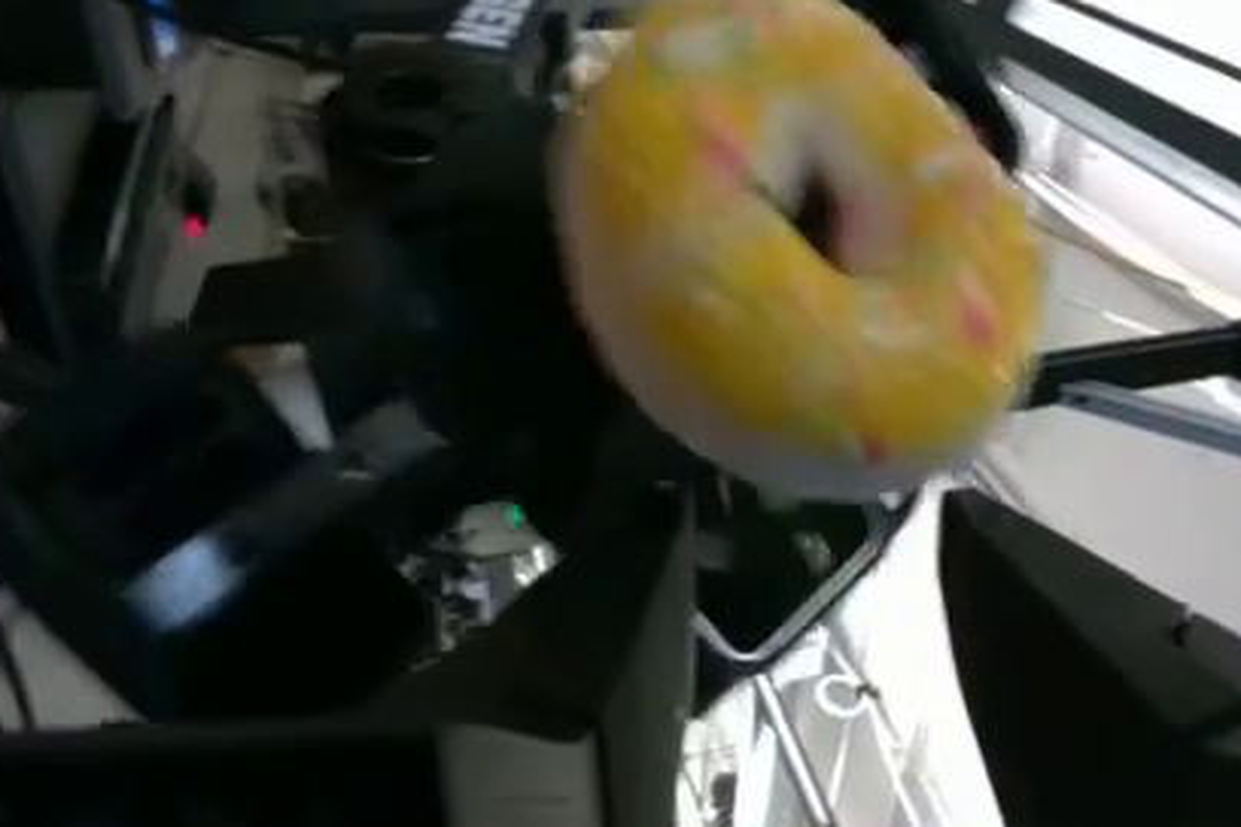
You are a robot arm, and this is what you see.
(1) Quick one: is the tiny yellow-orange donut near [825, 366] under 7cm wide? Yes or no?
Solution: yes
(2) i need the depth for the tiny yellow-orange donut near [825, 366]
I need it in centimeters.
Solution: 8.3cm
